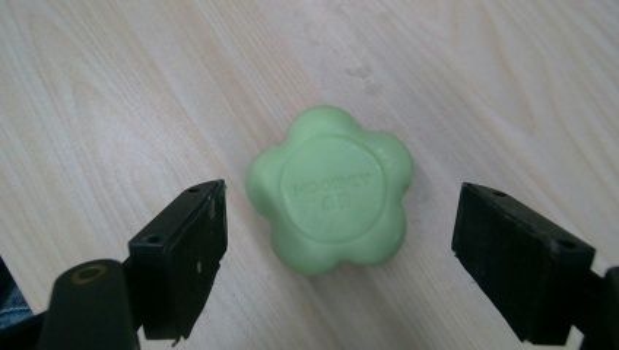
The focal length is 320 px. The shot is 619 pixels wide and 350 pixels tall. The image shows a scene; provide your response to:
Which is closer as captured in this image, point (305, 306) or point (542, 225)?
point (542, 225)

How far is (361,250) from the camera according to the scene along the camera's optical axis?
112mm

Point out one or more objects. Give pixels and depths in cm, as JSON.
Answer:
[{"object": "green flower-shaped soap", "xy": [330, 191], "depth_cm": 11.2}]

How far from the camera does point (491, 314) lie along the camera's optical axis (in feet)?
0.469

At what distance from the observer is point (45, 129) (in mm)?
150

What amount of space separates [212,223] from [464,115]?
12.8 cm

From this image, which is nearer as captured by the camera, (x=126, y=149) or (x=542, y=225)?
(x=542, y=225)

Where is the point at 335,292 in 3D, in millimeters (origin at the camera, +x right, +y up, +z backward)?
(12, -54, -144)

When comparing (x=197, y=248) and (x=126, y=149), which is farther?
(x=126, y=149)

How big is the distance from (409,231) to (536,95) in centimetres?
9.2

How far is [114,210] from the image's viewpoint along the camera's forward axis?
147mm

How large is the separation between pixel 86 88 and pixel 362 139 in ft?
0.444

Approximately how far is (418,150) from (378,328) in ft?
0.275

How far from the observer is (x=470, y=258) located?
8.8 centimetres

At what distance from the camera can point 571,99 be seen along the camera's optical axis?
0.153 meters

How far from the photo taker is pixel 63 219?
5.77 inches

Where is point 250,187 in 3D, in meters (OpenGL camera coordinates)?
(-0.022, -0.005, -0.119)

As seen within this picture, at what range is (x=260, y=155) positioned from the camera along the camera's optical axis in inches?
4.77
